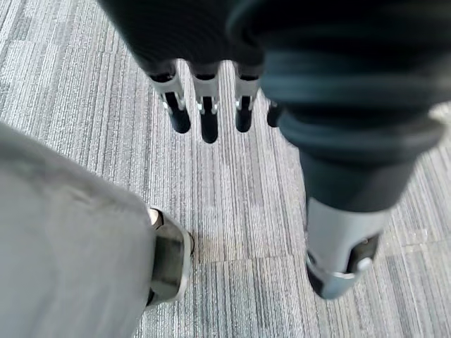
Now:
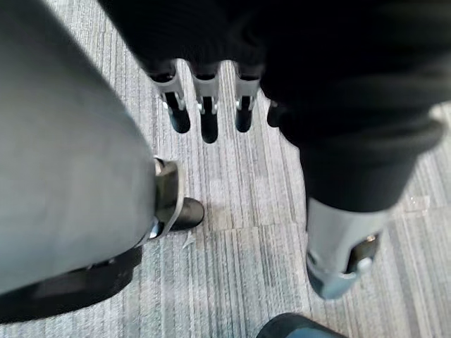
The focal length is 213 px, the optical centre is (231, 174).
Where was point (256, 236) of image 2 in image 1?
[250, 270]
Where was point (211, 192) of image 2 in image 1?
[204, 220]
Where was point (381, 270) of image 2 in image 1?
[380, 310]
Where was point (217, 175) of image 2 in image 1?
[210, 202]
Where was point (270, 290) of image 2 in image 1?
[263, 332]
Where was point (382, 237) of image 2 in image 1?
[382, 273]
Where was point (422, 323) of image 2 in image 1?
out of view
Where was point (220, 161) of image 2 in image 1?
[215, 187]
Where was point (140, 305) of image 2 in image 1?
out of view
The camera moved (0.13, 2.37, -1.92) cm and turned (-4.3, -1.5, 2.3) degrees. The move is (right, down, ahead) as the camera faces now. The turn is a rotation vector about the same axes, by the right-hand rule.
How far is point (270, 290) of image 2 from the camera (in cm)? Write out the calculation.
Match in image 1: (263, 332)
Lens distortion: small
Corrected for the turn = (263, 332) rotated by (4.3, 1.5, -2.3) degrees = (273, 308)
Disparity in y = 308 - 290 = 18 px
Pixels from centre = 308 - 174 = 134 px
Depth = (focal length * move down - pixels from centre * move ahead) / disparity = (213 * 2.37 - 134 * (-1.92)) / 18 = (504.81 - (-257.28)) / 18 = 762.09 / 18 = 42.3 cm
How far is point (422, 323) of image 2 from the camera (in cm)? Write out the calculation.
Match in image 1: out of view, so can't triangulate
Estimated depth: about 49.1 cm
